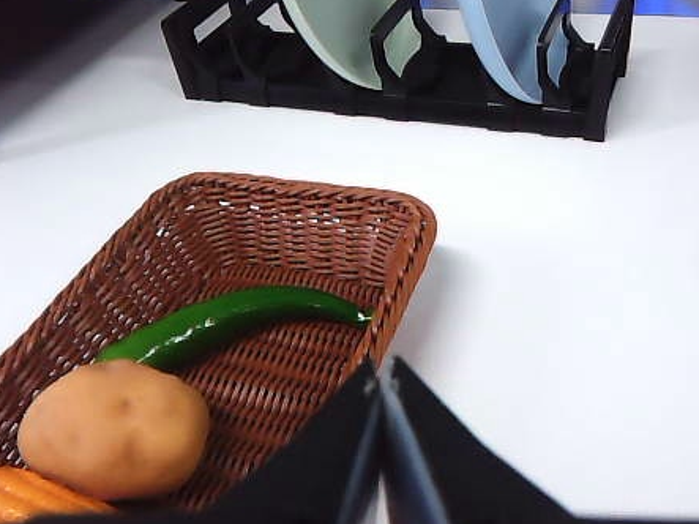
- range to the spot at <141, 254>: 0.449 m.
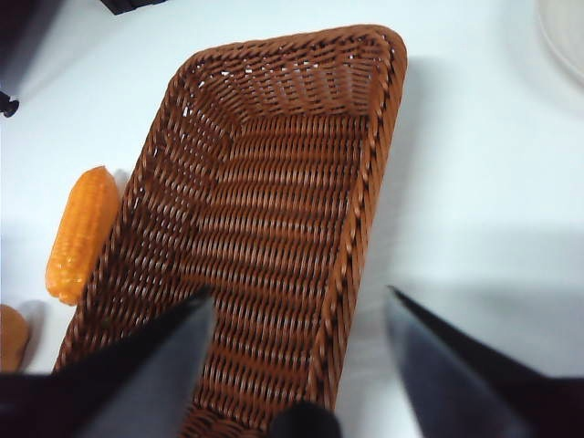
- range to the spot at <251, 105>: 0.362 m.
